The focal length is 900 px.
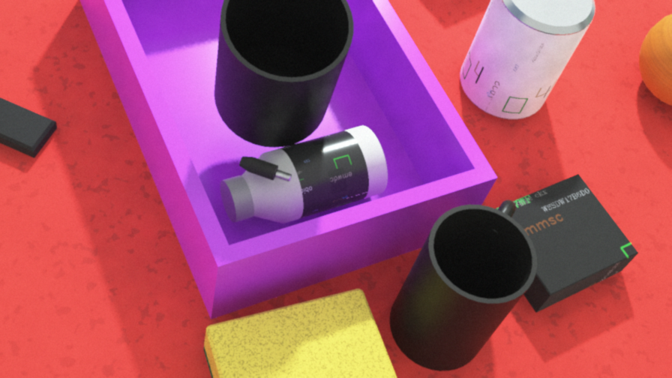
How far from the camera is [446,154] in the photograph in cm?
64.0

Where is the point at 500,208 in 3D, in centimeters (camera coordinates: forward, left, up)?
(57.7, -10.5, -1.2)

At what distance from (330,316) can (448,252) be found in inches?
3.56

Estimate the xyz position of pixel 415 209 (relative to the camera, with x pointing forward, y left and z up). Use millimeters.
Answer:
(594, -52, -14)

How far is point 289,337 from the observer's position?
0.565 metres

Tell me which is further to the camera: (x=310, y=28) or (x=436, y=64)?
(x=436, y=64)

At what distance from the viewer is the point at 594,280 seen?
0.652m

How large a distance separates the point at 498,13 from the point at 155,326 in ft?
1.089

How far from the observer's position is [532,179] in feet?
2.324

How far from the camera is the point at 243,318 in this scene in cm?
56.7

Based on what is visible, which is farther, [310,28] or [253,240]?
[310,28]

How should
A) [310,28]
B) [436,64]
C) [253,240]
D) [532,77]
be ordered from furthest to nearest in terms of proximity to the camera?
[436,64] → [532,77] → [310,28] → [253,240]

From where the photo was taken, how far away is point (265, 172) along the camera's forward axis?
597mm

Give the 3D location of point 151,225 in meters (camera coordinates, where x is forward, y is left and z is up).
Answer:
(0.629, 0.129, -0.025)

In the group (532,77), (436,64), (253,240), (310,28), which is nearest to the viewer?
(253,240)

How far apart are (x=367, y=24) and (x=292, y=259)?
0.218 metres

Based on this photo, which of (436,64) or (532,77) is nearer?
(532,77)

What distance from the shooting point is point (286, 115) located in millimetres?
582

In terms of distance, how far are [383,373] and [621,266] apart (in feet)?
0.696

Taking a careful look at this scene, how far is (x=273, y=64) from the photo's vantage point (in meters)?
0.650

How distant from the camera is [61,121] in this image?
0.663 m

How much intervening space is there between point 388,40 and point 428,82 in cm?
5.2

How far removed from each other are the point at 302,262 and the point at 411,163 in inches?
5.85
